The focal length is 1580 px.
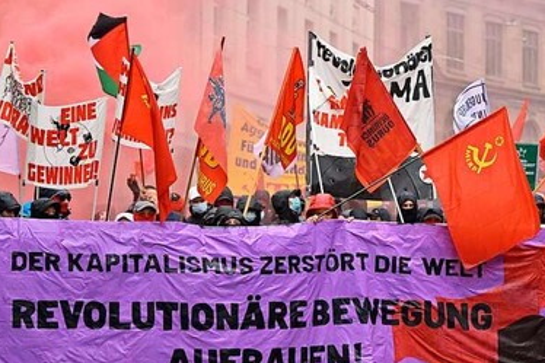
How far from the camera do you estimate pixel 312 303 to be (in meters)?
12.1

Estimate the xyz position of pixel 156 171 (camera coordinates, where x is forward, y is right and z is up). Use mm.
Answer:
(12237, -894, 79)

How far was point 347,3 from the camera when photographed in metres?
44.1

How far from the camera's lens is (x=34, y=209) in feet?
43.3

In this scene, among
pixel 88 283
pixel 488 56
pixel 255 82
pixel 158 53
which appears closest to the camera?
pixel 88 283

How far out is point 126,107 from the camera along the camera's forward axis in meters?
12.5

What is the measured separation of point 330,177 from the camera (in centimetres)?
1457

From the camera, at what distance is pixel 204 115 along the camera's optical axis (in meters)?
15.0

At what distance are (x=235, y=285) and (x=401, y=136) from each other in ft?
6.33

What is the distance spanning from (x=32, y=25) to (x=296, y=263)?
45.6 feet

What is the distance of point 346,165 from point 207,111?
1456mm

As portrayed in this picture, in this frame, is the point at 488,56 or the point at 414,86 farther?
the point at 488,56

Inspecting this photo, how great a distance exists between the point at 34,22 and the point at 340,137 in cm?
1161

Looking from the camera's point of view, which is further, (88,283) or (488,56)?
(488,56)

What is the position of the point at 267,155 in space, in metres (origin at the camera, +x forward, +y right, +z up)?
(15.58, -0.05, 0.26)

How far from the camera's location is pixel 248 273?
39.5 feet

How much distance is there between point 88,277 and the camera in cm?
1178

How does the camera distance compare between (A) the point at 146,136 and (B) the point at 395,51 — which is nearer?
(A) the point at 146,136

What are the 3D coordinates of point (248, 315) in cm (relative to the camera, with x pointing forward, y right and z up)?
(1201, -18, -101)

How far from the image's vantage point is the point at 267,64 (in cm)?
3777

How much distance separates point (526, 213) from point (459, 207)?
20.2 inches

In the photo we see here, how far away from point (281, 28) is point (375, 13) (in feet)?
34.5

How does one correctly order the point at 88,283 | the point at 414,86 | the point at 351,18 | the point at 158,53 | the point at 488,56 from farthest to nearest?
1. the point at 488,56
2. the point at 351,18
3. the point at 158,53
4. the point at 414,86
5. the point at 88,283
